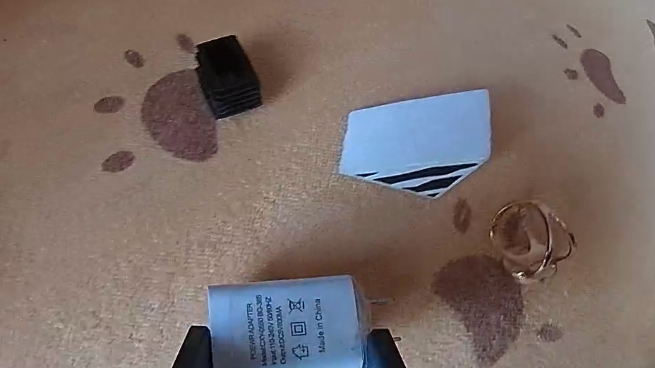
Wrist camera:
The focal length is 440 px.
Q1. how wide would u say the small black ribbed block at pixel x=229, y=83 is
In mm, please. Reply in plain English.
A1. Best guess: 20 mm.

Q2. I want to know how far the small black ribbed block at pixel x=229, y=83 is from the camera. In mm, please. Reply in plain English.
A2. Its depth is about 150 mm.

